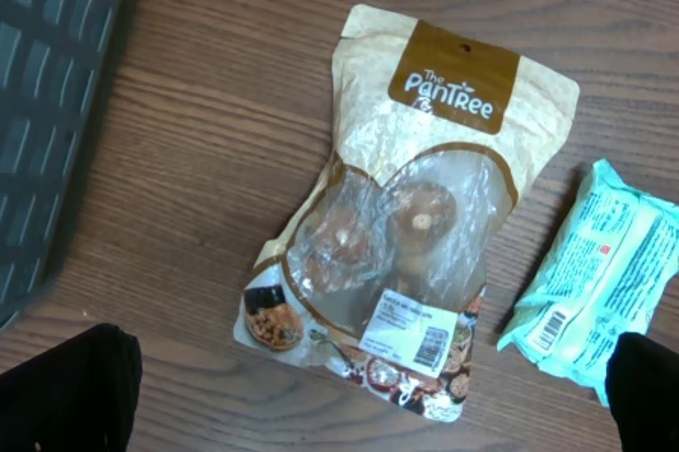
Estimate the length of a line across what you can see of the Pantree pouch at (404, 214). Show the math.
Physical size ~ 21.7 cm
Edges: (342, 376), (471, 40)
Size in pixels = sqrt((471 - 342)**2 + (376 - 40)**2) = 360 px
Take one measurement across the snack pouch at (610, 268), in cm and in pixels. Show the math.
Physical size ~ 12.1 cm
Edges: (550, 373), (652, 196)
Size in pixels = sqrt((652 - 550)**2 + (373 - 196)**2) = 204 px
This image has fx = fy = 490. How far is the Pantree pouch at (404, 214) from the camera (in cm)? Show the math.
Depth = focal length * physical size / size in pixels = 490 * 21.7 / 360 = 29.5 cm
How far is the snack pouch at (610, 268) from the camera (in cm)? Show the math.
Depth = focal length * physical size / size in pixels = 490 * 12.1 / 204 = 29.1 cm
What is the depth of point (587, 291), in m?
0.29
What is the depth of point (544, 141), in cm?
29.5
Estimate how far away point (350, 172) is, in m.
0.28
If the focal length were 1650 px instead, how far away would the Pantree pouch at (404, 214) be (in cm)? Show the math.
Depth = focal length * physical size / size in pixels = 1650 * 21.7 / 360 = 99.5 cm
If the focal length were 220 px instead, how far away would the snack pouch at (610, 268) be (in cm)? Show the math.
Depth = focal length * physical size / size in pixels = 220 * 12.1 / 204 = 13.0 cm
